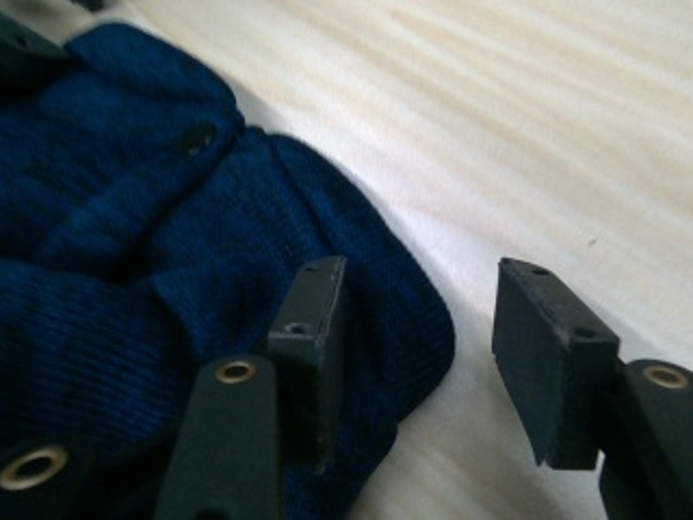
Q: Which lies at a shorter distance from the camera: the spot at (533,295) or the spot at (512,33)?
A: spot at (533,295)
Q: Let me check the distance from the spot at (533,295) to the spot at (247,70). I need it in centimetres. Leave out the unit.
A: 12.9
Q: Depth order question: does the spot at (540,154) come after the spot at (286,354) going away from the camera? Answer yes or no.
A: Yes
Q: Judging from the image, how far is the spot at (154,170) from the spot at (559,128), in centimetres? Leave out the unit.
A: 11.3
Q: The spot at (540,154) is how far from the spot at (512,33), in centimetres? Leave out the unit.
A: 4.8
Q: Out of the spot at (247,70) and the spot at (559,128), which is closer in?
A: spot at (559,128)
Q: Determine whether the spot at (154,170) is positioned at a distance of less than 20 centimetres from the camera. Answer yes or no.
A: Yes
